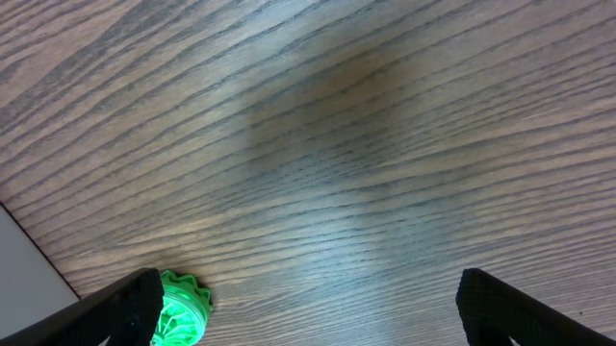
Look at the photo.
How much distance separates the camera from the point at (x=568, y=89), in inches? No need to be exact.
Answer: 6 in
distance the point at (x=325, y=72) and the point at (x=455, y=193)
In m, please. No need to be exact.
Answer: 0.10 m
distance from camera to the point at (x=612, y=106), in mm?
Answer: 152 mm
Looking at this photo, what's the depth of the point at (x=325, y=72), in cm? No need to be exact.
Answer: 16 cm
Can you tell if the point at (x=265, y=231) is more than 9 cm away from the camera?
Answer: yes
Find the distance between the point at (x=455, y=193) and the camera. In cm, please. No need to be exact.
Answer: 18 cm
